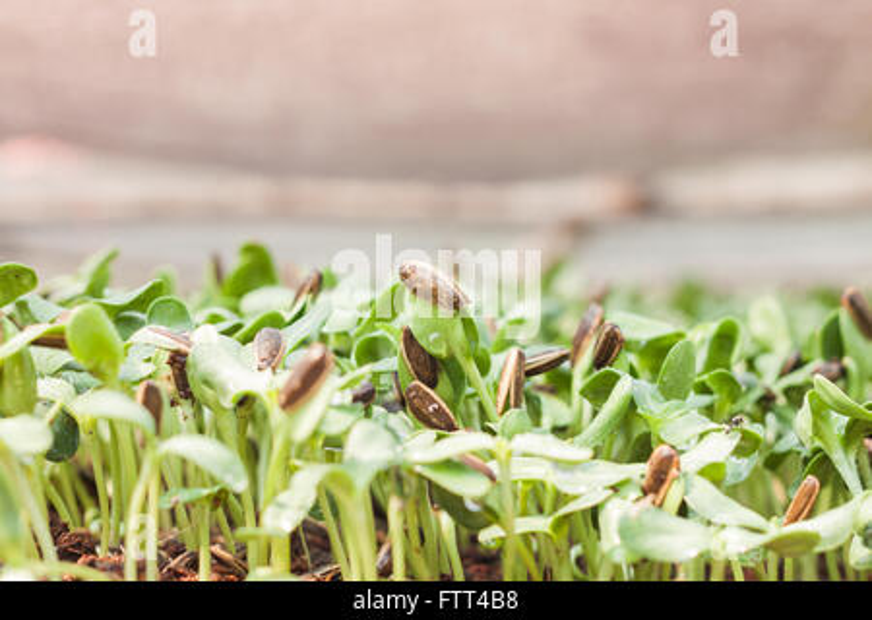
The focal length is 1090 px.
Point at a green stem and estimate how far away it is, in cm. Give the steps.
Position in the image: (506, 512)
Endpoints: (502, 442), (510, 580)
Span in pixels = sqrt((510 - 502)^2 + (580 - 442)^2) = 138 px
Physical span: about 2.3 cm
Depth = focal length * physical span / span in pixels = 1090 * 2.3 / 138 = 18.2 cm
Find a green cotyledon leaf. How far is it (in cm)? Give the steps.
Position in the image: (663, 535)
Endpoints: (619, 527), (710, 545)
Span in pixels = sqrt((710 - 619)^2 + (545 - 527)^2) = 93 px
Physical span: about 1.4 cm
Depth = focal length * physical span / span in pixels = 1090 * 1.4 / 93 = 16.4 cm
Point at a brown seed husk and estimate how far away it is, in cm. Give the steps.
Position in the image: (307, 376)
Endpoints: (285, 409), (326, 347)
Span in pixels = sqrt((326 - 285)^2 + (409 - 347)^2) = 74 px
Physical span: about 1.2 cm
Depth = focal length * physical span / span in pixels = 1090 * 1.2 / 74 = 17.7 cm
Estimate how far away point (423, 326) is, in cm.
19.9
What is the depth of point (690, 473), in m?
0.19
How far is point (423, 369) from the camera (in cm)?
20.2
